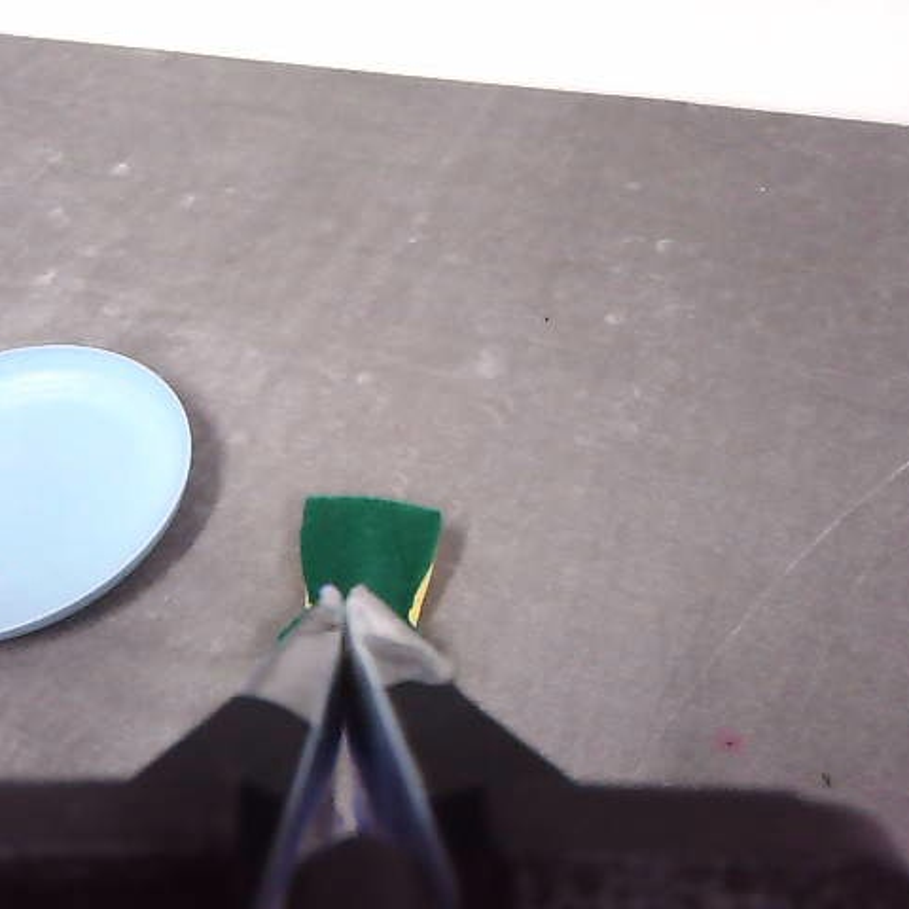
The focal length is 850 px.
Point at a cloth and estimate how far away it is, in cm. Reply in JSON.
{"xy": [370, 546], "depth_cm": 39.3}
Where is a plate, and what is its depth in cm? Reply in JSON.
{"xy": [0, 489], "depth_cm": 47.1}
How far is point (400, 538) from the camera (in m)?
0.398
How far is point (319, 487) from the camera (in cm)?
46.4
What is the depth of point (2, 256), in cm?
63.1
